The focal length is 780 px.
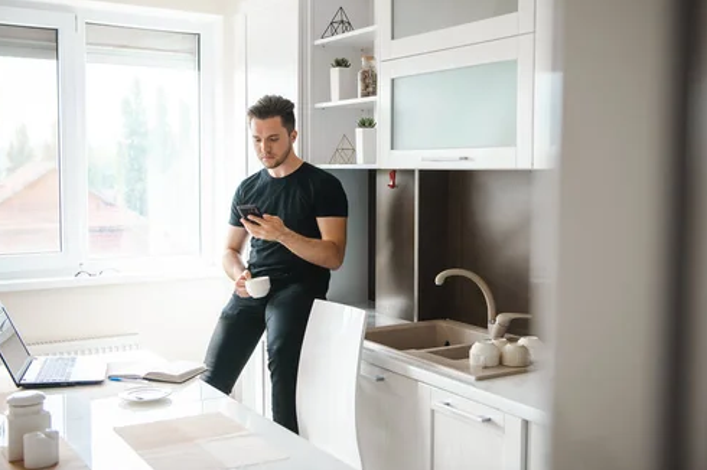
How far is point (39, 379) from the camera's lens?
2.34 metres

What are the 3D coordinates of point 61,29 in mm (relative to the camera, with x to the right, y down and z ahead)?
(-1441, -1015, 3843)

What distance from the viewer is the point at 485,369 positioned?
2344mm

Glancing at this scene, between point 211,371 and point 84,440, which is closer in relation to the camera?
point 84,440

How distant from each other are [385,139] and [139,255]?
185 centimetres

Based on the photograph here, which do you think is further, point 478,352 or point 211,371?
point 211,371

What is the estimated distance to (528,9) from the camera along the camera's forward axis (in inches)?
88.6

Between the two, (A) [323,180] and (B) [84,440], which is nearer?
(B) [84,440]

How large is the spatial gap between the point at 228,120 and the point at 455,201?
5.23ft

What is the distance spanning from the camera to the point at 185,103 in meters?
4.27

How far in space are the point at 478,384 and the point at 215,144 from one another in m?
2.53

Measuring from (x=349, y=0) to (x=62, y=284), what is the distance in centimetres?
189

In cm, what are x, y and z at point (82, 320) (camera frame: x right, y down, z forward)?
(-132, 42, 382)

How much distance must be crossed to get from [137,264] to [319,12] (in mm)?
1698

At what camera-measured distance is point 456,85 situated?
2.61 meters

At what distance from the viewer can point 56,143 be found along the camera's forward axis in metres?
3.90

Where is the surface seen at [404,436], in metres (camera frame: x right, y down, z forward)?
(0.17, 0.66, 2.55)

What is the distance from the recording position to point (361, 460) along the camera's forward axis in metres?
2.39

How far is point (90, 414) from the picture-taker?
204 cm

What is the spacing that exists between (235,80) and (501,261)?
1.85 m

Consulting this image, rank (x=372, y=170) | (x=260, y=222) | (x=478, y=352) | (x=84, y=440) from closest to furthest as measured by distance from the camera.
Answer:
(x=84, y=440), (x=478, y=352), (x=260, y=222), (x=372, y=170)

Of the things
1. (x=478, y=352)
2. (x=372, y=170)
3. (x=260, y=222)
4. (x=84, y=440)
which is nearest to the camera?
(x=84, y=440)

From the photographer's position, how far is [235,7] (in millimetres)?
4042
